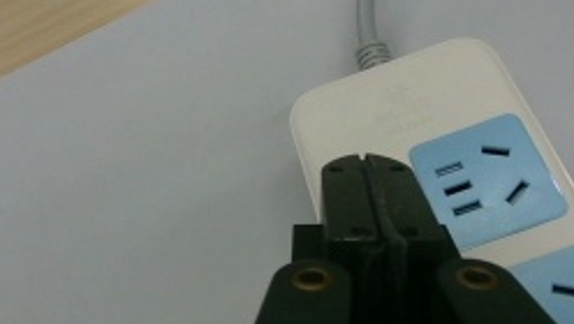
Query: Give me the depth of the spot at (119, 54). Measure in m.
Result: Relative to the camera, the spot at (119, 54) sits at a depth of 0.243 metres.
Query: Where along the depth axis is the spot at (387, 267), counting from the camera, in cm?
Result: The spot at (387, 267) has a depth from the camera of 7.9 centimetres.
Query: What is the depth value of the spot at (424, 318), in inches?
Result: From the lens, the spot at (424, 318) is about 3.0 inches away.
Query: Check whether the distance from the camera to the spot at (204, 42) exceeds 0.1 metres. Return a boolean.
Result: True
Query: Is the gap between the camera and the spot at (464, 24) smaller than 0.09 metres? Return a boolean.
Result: False
